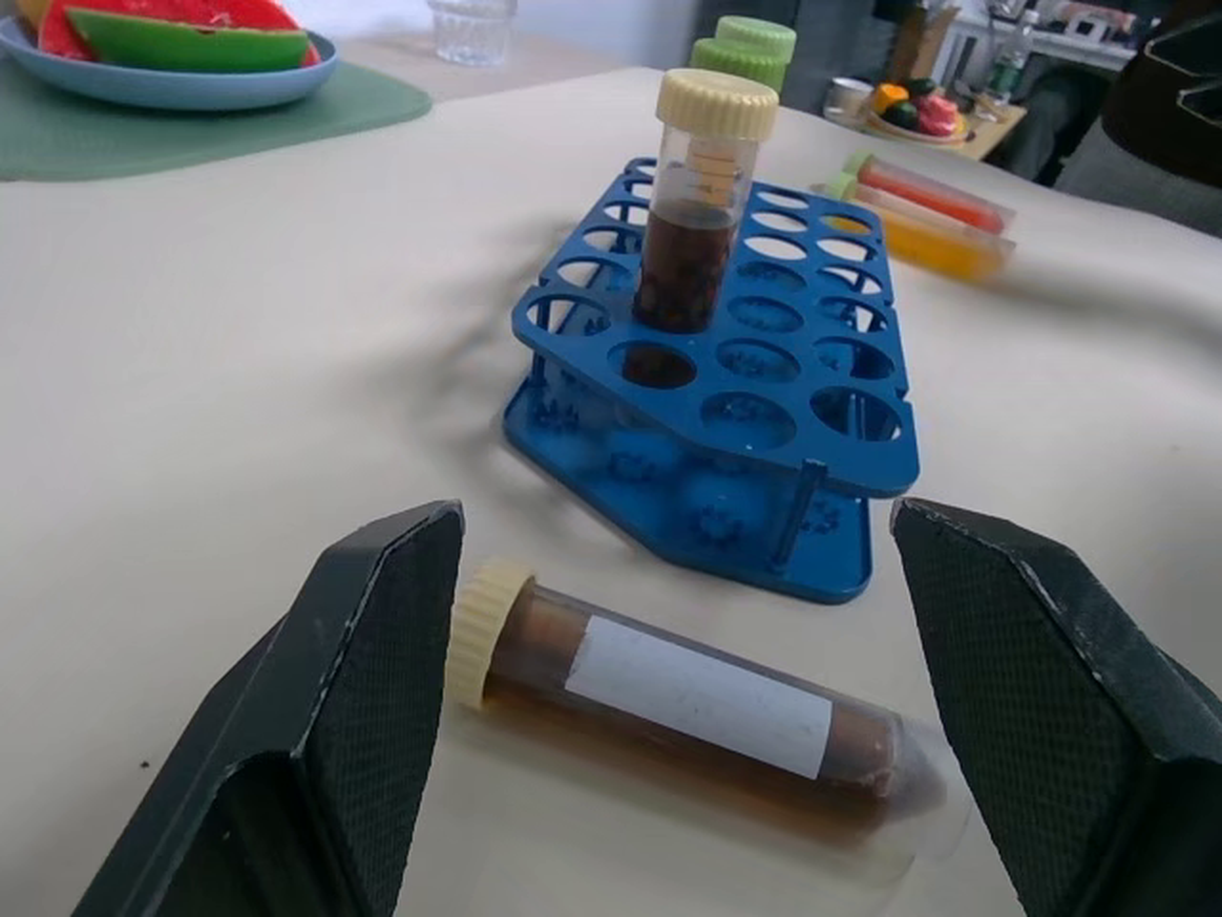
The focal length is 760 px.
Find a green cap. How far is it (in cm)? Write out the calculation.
Position in the image: (718, 56)
Endpoints: (693, 48), (784, 76)
Size in pixels = √((784 - 693)² + (76 - 48)²) = 95 px
Actual size ≈ 3.4 cm
Depth = focal length × actual size / size in pixels = 760 × 3.4 / 95 = 27.2 cm
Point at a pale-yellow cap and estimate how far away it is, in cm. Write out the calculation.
Position in the image: (707, 104)
Endpoints: (659, 94), (773, 117)
Size in pixels = √((773 - 659)² + (117 - 94)²) = 116 px
Actual size ≈ 3.2 cm
Depth = focal length × actual size / size in pixels = 760 × 3.2 / 116 = 21.0 cm
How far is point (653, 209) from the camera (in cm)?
23.0
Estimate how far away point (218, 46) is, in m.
0.427
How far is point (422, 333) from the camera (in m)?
0.304
